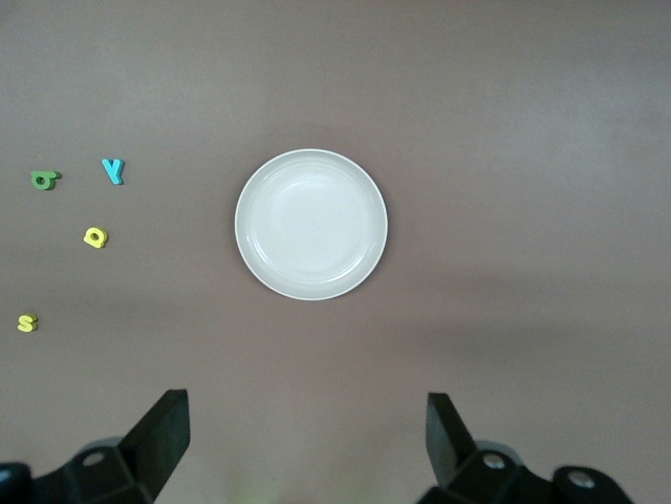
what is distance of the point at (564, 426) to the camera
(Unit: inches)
roughly 24.2 inches

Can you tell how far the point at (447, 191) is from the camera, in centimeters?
roughly 54.5 centimeters

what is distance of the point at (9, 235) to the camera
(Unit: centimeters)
roughly 55.1 centimeters

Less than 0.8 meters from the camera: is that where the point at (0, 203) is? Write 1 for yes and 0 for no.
1

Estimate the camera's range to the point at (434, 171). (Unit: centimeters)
roughly 54.0 centimeters

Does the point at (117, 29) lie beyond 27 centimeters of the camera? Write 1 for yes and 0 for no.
1

